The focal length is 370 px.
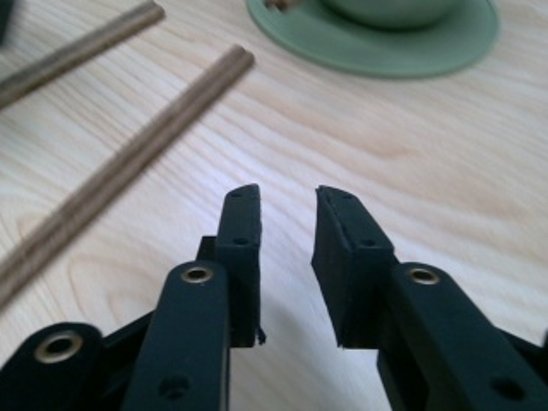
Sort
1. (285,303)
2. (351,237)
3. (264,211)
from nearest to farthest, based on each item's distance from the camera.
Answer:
(351,237)
(285,303)
(264,211)

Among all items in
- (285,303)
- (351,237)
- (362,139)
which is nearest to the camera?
(351,237)

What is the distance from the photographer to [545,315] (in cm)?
13.5

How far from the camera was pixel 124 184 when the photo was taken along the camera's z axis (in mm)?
153

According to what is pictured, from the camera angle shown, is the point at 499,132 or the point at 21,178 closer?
the point at 21,178

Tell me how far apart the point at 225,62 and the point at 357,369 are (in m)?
0.16

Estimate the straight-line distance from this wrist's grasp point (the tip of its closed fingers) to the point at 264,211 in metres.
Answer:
0.04

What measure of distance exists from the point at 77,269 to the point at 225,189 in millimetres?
64

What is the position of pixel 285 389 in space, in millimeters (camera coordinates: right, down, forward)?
(3, 57, 115)

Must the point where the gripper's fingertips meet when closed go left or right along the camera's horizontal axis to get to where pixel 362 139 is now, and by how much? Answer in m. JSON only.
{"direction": "right", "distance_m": 0.037}

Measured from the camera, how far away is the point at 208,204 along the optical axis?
0.15 m

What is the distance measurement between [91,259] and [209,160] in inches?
2.48

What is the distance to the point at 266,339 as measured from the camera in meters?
0.12

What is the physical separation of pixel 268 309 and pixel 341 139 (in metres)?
0.09

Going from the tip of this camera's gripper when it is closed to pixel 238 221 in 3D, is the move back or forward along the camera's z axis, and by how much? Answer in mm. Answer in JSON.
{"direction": "back", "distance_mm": 35}

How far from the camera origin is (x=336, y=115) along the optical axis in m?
0.18

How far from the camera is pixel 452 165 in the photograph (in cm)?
17.2

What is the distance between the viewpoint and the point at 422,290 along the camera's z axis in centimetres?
6.5

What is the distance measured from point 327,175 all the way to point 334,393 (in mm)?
86

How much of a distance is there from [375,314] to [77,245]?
112 mm

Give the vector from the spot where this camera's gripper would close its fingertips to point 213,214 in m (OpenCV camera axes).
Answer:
(-0.028, -0.003, 0.035)

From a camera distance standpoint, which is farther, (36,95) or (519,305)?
(36,95)

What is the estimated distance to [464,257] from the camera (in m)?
0.15

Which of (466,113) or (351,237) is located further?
(466,113)

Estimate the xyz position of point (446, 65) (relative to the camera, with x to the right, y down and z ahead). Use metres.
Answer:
(0.094, -0.077, 0.208)

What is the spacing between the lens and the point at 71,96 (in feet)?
0.59

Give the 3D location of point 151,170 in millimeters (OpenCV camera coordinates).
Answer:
(-53, -15, 158)
